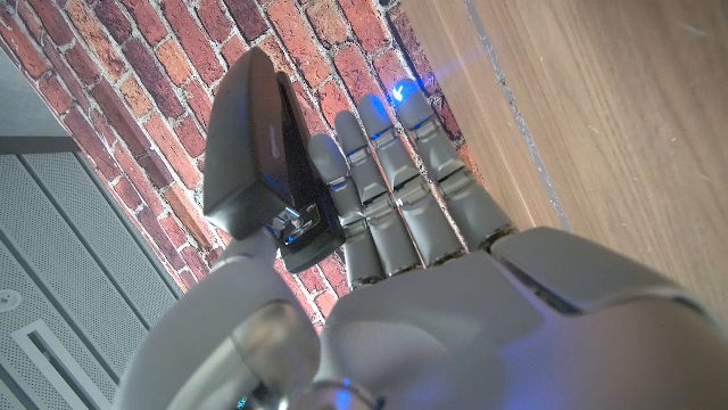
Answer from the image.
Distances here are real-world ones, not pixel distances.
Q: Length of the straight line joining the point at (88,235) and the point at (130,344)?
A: 49.0 cm
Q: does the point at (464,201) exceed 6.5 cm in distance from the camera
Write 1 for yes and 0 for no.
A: 1
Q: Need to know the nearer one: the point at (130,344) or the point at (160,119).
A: the point at (160,119)
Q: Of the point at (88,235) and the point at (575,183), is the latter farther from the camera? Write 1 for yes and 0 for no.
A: 0
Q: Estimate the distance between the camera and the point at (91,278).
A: 108.8 cm
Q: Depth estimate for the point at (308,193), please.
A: 12.6 cm
